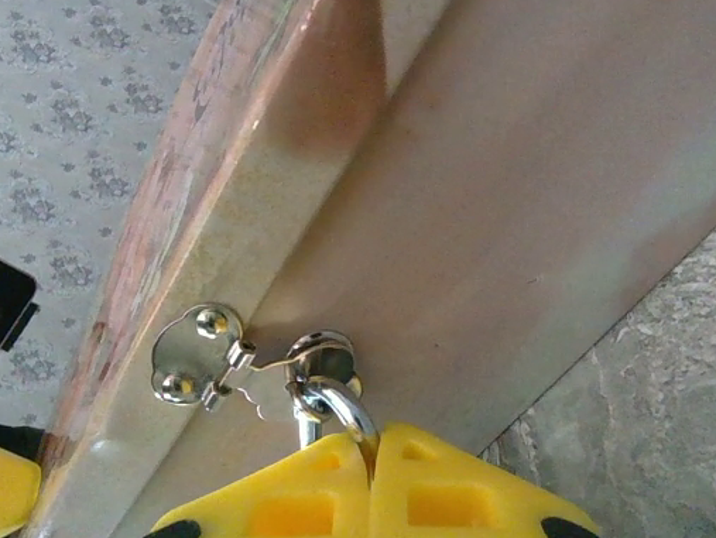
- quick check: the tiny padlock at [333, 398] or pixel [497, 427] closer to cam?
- The tiny padlock at [333, 398]
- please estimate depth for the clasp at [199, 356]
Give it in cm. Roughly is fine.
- Around 9 cm
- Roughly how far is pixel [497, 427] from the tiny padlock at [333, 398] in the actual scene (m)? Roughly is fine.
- Around 0.05 m
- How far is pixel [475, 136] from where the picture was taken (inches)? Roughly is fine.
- Around 3 in
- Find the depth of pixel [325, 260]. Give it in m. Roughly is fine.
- Around 0.09 m
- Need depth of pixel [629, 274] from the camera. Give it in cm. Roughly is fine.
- Around 11 cm
